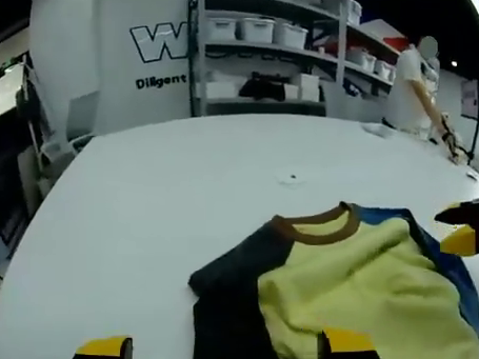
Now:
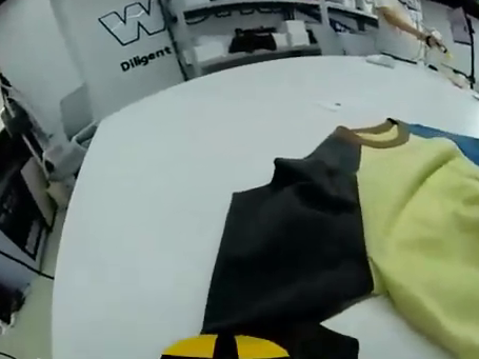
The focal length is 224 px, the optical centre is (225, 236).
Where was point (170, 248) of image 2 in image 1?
[80, 294]
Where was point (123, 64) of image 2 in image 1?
[139, 81]
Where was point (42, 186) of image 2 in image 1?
[33, 178]
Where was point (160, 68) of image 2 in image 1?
[171, 95]
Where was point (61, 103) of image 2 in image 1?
[71, 103]
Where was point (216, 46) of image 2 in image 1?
[228, 86]
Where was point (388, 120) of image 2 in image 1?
[341, 204]
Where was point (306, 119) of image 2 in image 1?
[252, 193]
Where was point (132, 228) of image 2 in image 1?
[63, 266]
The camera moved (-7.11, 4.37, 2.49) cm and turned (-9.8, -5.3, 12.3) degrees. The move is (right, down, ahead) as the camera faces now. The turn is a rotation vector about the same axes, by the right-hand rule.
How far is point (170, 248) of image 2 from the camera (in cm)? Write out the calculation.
In image 1: (80, 294)
Lens distortion: too large to triangulate
Depth ≈ 18.9 cm
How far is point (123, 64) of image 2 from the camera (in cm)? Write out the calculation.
In image 1: (139, 81)
Lens distortion: too large to triangulate
Depth ≈ 155.1 cm
